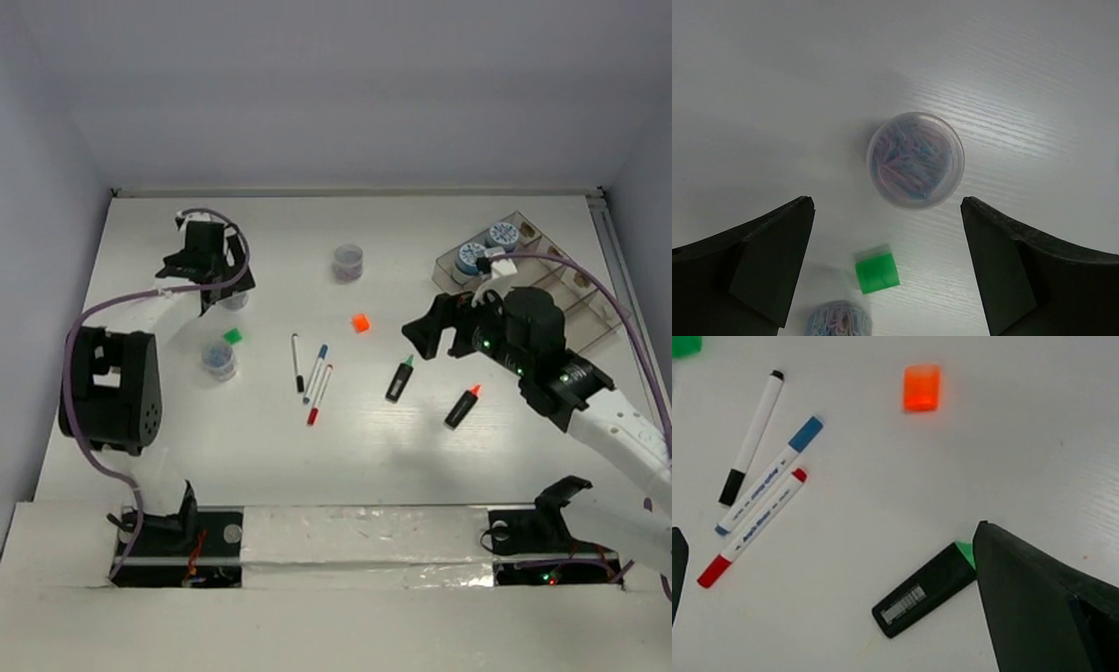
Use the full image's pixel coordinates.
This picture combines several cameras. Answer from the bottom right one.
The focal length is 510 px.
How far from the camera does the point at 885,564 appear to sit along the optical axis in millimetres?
353

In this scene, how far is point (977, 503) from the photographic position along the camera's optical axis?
0.343 metres

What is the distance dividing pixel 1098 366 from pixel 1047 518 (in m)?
0.108

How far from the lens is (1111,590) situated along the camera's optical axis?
9.9 cm

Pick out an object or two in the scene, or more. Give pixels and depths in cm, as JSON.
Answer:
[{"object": "orange cube", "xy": [922, 387], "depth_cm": 36.8}, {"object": "green-tipped highlighter", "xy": [924, 590], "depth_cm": 32.7}]

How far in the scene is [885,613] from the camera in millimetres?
333

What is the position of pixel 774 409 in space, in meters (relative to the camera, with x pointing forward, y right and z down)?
(0.417, -0.103, -0.081)

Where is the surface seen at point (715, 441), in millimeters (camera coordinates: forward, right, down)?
(430, -159, -56)

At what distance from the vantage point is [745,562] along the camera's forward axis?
390mm

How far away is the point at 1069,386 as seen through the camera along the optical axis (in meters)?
0.343

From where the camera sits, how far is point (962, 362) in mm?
372

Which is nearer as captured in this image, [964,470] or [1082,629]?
[1082,629]

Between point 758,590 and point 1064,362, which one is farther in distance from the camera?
point 758,590

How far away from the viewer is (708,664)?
1.242ft

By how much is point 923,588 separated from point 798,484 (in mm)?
130

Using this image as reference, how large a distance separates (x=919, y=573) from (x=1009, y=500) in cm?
7.5

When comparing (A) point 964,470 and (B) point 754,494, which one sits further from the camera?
(B) point 754,494

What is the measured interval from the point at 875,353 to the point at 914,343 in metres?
0.033
